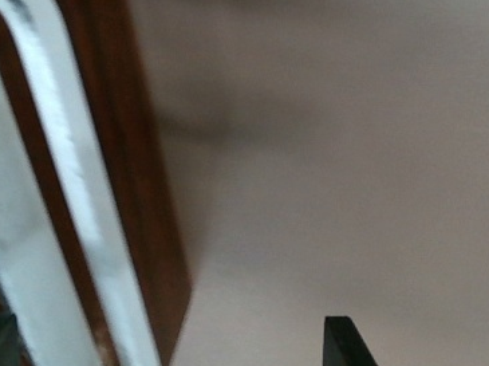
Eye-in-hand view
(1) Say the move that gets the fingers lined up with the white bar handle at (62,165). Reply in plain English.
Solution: The offset is 2.8 centimeters to the left and 4.5 centimeters up.
